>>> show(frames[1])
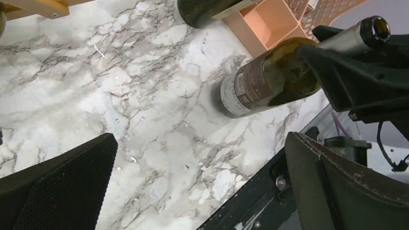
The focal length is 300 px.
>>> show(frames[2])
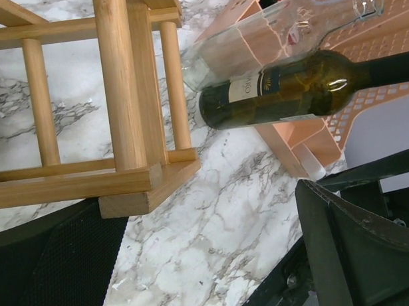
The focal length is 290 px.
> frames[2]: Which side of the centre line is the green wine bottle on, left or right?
right
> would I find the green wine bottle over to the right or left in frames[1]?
right
